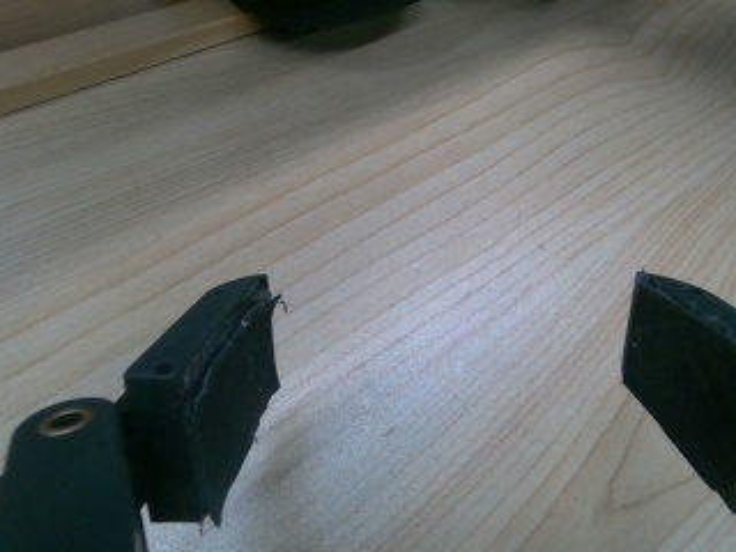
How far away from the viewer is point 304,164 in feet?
0.58

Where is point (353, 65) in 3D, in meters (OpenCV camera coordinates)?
(-0.006, -0.088, 0.209)

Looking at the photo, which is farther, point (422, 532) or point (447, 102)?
point (447, 102)

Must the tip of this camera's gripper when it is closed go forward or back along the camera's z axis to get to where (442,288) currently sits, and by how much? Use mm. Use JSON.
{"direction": "forward", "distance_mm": 41}

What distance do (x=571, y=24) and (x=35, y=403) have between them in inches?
10.40

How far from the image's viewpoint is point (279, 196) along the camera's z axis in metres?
0.17

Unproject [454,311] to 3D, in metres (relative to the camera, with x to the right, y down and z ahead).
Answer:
(0.026, 0.011, 0.150)

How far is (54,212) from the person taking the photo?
0.527 feet

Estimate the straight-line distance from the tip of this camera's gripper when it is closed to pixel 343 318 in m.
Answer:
0.04

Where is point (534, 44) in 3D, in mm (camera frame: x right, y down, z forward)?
(77, -107, 227)

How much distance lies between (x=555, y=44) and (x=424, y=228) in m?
0.13

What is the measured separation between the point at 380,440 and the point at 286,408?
0.03m

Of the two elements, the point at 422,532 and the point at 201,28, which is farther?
the point at 201,28

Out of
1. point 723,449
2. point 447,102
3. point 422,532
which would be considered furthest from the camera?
point 447,102

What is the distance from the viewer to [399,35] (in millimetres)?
223

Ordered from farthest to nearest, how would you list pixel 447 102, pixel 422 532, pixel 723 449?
1. pixel 447 102
2. pixel 422 532
3. pixel 723 449

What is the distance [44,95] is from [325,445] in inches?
6.33

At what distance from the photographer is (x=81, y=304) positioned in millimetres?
145

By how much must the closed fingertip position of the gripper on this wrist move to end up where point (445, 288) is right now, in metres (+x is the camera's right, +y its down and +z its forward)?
(0.008, -0.004, 0.041)

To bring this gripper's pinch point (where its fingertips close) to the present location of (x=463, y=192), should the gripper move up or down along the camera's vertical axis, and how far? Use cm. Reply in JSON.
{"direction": "up", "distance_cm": 3.7}

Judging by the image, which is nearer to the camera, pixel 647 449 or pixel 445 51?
pixel 647 449

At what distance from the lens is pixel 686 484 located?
12.6 centimetres

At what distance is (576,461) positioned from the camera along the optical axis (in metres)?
0.13

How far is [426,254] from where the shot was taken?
0.16 metres

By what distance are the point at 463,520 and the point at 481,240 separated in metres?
0.09

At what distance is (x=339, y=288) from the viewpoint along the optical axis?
152 mm

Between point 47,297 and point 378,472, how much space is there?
0.343 ft
